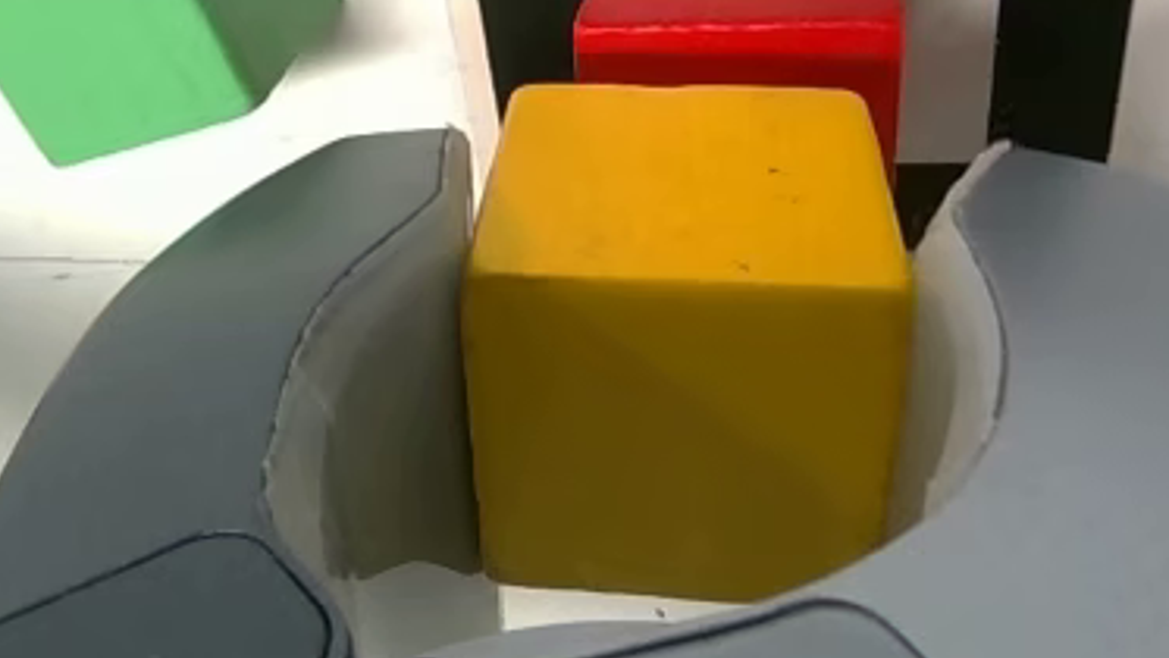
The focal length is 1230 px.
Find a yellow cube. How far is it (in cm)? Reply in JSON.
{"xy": [684, 302], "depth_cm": 10.5}
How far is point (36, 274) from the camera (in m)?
0.267
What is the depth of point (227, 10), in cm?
17.4
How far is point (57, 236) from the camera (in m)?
0.258
